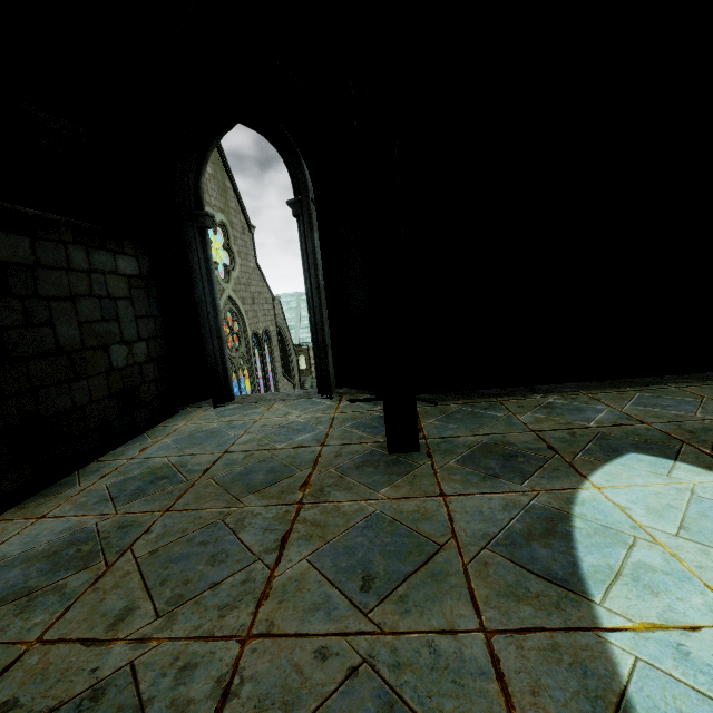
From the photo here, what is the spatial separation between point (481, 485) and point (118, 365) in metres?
4.92

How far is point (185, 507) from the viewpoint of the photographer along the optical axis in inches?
125

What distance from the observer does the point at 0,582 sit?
8.04ft

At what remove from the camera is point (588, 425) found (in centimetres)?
404

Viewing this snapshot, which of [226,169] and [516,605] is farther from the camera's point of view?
[226,169]

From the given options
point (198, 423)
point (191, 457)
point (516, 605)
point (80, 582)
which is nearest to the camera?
point (516, 605)

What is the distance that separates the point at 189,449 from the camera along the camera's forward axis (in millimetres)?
4535

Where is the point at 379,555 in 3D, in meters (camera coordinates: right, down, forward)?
(0.15, 1.30, 2.34)

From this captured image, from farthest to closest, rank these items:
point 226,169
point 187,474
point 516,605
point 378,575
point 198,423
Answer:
point 226,169, point 198,423, point 187,474, point 378,575, point 516,605

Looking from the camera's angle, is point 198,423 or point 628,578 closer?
point 628,578

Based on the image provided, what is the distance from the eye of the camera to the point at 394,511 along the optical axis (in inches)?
110

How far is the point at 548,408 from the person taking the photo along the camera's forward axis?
470 centimetres

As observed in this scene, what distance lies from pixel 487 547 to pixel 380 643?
3.08 ft

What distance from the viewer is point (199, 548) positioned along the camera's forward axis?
2.59 metres

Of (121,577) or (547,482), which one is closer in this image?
(121,577)

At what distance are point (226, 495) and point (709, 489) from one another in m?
3.90

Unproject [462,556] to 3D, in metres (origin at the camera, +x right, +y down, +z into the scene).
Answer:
(0.67, 1.26, 2.25)

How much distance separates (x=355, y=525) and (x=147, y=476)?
8.44 ft

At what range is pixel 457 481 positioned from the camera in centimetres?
313

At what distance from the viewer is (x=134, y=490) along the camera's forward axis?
11.7 feet

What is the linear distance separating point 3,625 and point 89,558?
0.54 meters

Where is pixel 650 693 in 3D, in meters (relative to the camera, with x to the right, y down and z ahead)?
(1.17, 1.35, 1.42)

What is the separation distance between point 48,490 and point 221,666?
10.9 ft
